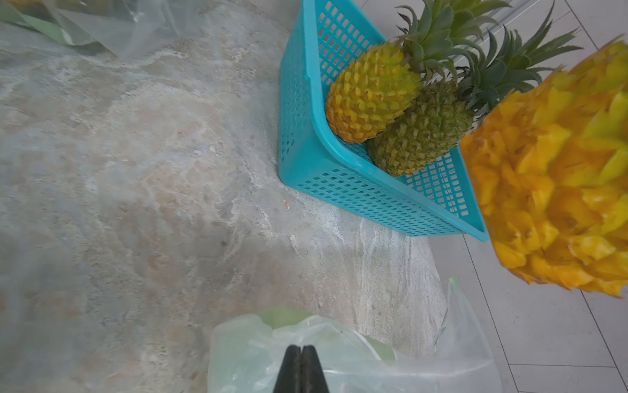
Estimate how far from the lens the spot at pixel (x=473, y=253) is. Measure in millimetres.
487 mm
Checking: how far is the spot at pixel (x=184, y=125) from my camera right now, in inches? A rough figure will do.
9 in
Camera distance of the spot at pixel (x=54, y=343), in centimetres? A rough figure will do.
13 cm
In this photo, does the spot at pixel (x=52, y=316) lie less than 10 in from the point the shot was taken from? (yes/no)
yes
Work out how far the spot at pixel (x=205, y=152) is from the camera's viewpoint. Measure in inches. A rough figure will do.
9 in
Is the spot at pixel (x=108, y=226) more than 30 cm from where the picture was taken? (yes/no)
no
